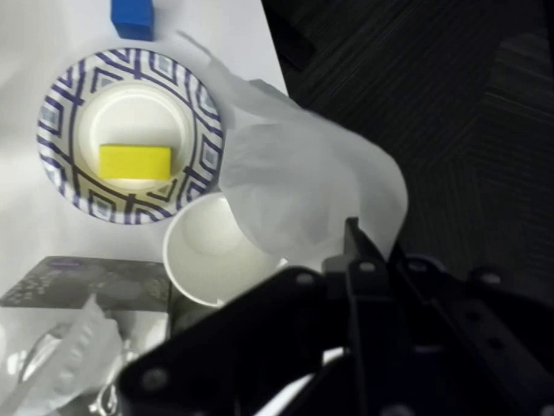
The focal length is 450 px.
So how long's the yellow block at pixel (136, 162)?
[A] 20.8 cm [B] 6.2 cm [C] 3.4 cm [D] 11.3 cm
B
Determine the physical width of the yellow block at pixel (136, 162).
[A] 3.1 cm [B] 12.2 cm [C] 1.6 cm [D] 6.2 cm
A
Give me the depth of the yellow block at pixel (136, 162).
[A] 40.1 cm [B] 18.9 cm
A
